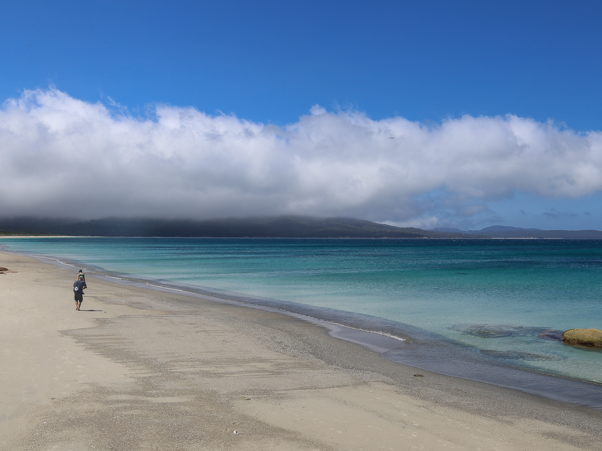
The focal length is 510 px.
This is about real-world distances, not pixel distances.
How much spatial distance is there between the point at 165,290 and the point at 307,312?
12153mm

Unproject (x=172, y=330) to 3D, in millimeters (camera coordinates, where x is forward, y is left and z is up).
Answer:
(18045, 4273, -3553)

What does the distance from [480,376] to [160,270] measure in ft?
148

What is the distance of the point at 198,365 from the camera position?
13.2 metres

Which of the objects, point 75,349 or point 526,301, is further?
point 526,301

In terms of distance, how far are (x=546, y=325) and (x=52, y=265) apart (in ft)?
168

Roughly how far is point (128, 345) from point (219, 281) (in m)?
25.9

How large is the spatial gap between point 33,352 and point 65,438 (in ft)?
21.5

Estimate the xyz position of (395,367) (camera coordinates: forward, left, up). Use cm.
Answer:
(1367, -257, -380)

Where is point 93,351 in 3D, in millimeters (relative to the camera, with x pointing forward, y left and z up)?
(14306, 5407, -3310)

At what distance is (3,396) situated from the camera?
1020 cm

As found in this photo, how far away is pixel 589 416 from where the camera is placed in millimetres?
9641

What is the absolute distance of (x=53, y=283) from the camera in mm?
34665

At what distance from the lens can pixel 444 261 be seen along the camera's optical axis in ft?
239

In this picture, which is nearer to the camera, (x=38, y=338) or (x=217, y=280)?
(x=38, y=338)

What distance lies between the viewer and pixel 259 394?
34.9 feet

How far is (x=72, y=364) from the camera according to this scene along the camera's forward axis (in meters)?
12.8

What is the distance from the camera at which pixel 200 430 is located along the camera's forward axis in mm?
8560

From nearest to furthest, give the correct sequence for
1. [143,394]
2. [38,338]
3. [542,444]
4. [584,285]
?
1. [542,444]
2. [143,394]
3. [38,338]
4. [584,285]

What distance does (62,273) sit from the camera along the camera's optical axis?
45.3 m

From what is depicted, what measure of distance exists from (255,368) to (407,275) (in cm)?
3613

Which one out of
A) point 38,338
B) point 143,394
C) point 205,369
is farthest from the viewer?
point 38,338
